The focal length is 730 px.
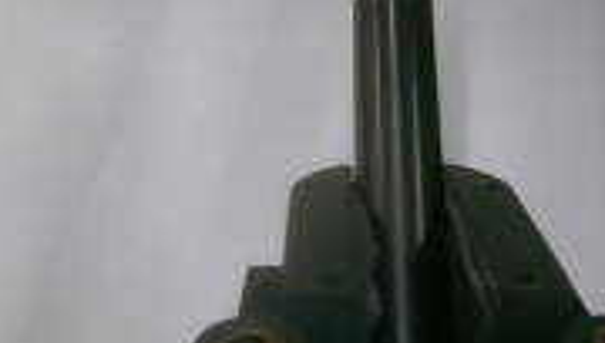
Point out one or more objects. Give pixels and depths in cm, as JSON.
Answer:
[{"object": "handle", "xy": [398, 116], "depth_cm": 8.7}]

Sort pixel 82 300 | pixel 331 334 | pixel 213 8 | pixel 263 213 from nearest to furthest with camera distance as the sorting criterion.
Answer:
pixel 331 334 < pixel 82 300 < pixel 263 213 < pixel 213 8

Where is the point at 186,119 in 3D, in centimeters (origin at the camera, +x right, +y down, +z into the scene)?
(-3.7, -1.6, 23.4)

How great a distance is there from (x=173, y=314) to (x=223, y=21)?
11.5cm

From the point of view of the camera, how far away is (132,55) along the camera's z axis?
24.9cm

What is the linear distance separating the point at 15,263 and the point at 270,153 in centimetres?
8.0

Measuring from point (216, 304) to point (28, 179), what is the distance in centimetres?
6.9

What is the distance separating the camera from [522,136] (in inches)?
9.46

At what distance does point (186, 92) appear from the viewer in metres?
0.241

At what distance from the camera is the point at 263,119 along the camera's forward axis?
0.776 ft

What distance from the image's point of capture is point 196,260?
203 mm

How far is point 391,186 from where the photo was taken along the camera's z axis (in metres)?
0.088

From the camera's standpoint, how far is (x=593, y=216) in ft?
0.730

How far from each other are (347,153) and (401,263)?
0.145 m

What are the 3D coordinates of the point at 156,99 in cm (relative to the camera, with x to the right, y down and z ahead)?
(-4.7, -2.3, 23.8)

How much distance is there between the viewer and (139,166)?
222 millimetres

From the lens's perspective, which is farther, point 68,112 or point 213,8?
point 213,8

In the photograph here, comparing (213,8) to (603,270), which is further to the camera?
(213,8)
